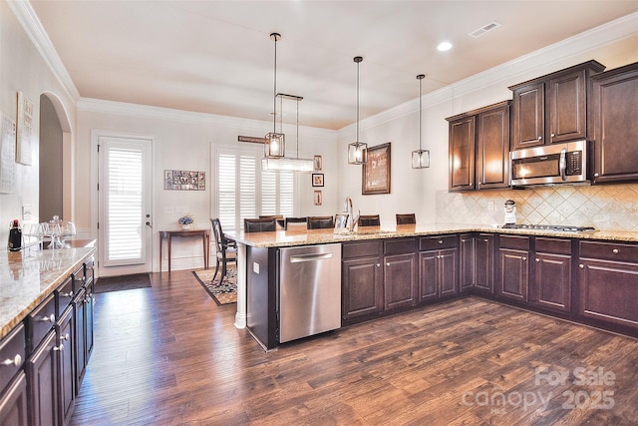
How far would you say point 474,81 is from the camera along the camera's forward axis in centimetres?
459

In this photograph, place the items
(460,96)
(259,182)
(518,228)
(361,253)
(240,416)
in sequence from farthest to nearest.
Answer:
(259,182) > (460,96) > (518,228) > (361,253) > (240,416)

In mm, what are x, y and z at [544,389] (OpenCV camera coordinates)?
(1480, 1157, 2111)

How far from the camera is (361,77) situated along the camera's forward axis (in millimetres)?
4504

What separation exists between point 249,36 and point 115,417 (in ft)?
11.3

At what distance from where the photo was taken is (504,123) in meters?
3.98

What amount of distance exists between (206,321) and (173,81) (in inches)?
133

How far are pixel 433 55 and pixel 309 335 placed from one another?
3475 mm

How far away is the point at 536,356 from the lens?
101 inches

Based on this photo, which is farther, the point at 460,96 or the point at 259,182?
the point at 259,182

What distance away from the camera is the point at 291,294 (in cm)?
279

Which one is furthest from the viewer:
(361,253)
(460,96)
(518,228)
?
(460,96)

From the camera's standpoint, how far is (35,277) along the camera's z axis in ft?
4.90

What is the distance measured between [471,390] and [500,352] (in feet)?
2.41

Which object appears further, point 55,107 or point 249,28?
point 55,107

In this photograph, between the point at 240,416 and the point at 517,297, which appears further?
the point at 517,297

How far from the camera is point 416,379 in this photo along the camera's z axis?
2242mm

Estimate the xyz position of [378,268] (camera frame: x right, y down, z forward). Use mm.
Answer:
(615, 579, 3340)

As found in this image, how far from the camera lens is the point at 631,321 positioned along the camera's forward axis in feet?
9.40

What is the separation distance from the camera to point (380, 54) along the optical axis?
12.5 ft

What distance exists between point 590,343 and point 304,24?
155 inches

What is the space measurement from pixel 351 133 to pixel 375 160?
116 centimetres

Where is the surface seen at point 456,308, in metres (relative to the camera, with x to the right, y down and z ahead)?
(1.60, 1.12, 3.76)
